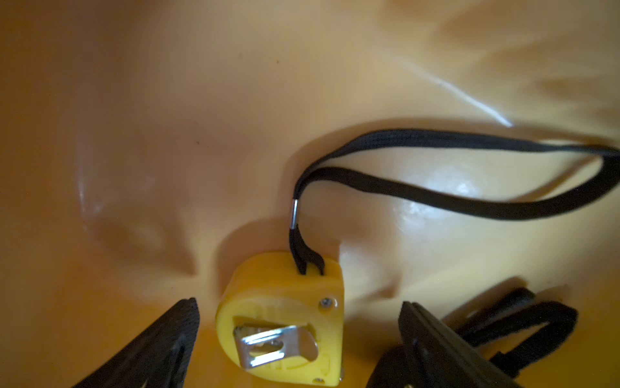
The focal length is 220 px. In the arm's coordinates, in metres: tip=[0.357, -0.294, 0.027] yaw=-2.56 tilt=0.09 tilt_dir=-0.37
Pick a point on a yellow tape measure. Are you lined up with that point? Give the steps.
Yellow tape measure: at (268, 292)
Spot straight below the gripper: (302, 313)
Gap right in the picture ≈ -0.012 m
Gap up in the picture ≈ 0.022 m
Picture right, in the arm's axes = (cos(yaw), sin(yaw)) = (cos(-2.56), sin(-2.56)) = (-0.836, -0.549)
Picture up, in the arm's axes = (-sin(yaw), cos(yaw)) = (0.549, -0.836)
Move = gap right × picture right + gap up × picture up = -0.012 × (-0.836, -0.549) + 0.022 × (0.549, -0.836) = (0.022, -0.012) m
Target = tip + move = (0.357, -0.294) + (0.022, -0.012) = (0.379, -0.306) m
Length of the move = √(0.022² + (-0.012)²) = 0.025 m
Lined up (within 0.02 m)? 0.025 ≥ 0.02, so no
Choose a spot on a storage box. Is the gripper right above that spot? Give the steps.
Storage box: at (168, 134)
Spot straight below the gripper: (302, 313)
Gap right in the picture ≈ -0.049 m
Gap up in the picture ≈ 0.071 m
Picture right, in the arm's axes = (cos(yaw), sin(yaw)) = (cos(-2.56), sin(-2.56)) = (-0.836, -0.549)
Picture up, in the arm's axes = (-sin(yaw), cos(yaw)) = (0.549, -0.836)
Move = gap right × picture right + gap up × picture up = -0.049 × (-0.836, -0.549) + 0.071 × (0.549, -0.836) = (0.080, -0.032) m
Target = tip + move = (0.357, -0.294) + (0.080, -0.032) = (0.437, -0.326) m
Length of the move = √(0.080² + (-0.032)²) = 0.086 m
Lined up (within 0.02 m)? 0.086 ≥ 0.02, so no
